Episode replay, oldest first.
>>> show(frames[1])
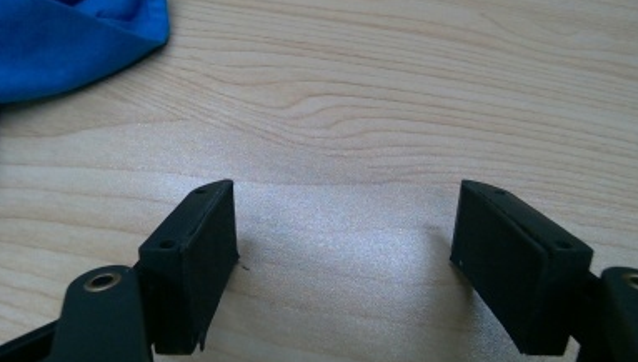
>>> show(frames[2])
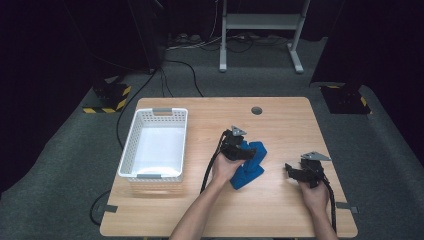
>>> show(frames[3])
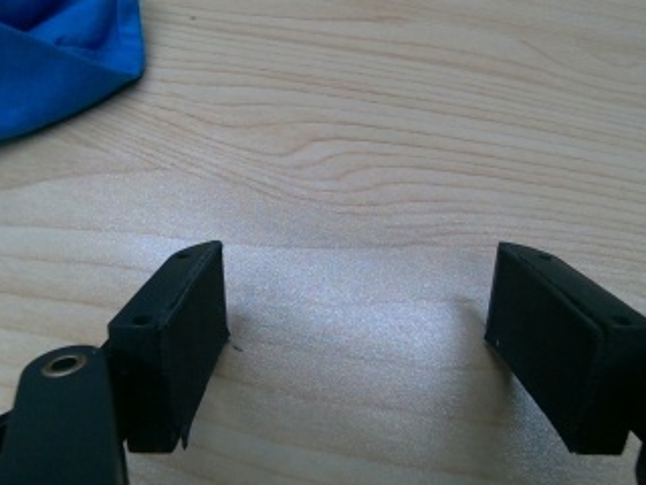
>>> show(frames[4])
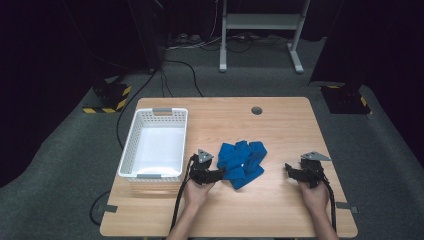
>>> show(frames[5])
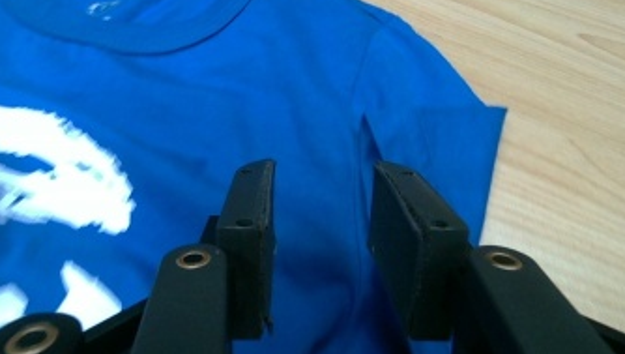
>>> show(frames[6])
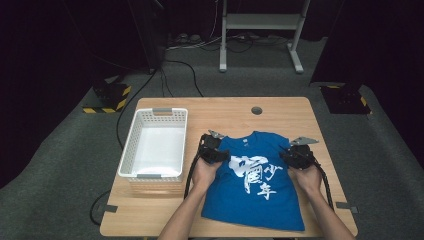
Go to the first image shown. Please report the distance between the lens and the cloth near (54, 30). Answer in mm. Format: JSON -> {"value_mm": 120}
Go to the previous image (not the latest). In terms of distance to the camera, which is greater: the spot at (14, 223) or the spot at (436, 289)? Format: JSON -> {"value": "spot at (14, 223)"}
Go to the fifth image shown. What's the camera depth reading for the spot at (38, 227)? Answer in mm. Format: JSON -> {"value_mm": 116}
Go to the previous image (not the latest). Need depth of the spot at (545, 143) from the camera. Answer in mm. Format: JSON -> {"value_mm": 161}
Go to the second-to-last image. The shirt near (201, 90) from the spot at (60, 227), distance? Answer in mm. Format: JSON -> {"value_mm": 69}
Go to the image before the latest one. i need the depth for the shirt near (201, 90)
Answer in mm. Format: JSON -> {"value_mm": 154}
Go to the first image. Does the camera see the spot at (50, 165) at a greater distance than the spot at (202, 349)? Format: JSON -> {"value": true}
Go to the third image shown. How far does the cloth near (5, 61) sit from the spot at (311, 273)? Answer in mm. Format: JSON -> {"value_mm": 104}
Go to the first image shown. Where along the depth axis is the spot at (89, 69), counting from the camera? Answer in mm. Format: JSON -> {"value_mm": 131}
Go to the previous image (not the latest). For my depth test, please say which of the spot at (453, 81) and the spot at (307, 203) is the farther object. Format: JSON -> {"value": "spot at (453, 81)"}
